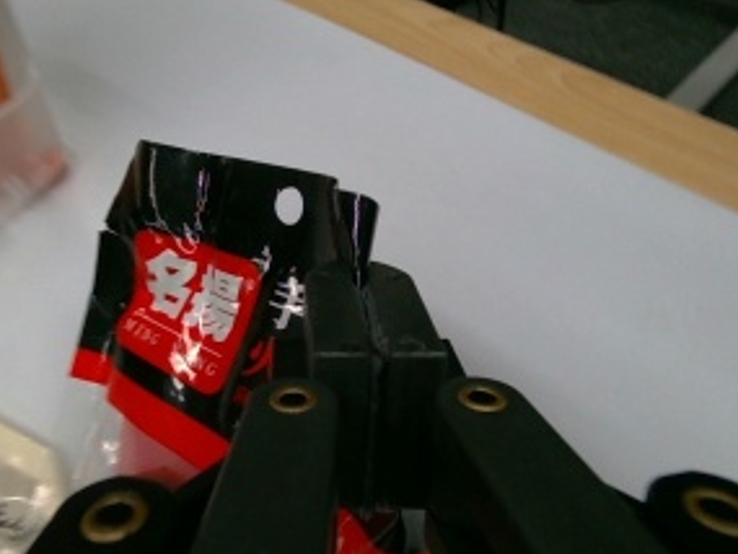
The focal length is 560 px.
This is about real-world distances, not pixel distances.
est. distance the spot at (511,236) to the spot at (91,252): 176 millimeters
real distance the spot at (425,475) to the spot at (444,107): 229 millimeters
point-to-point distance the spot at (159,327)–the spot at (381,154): 159 millimeters
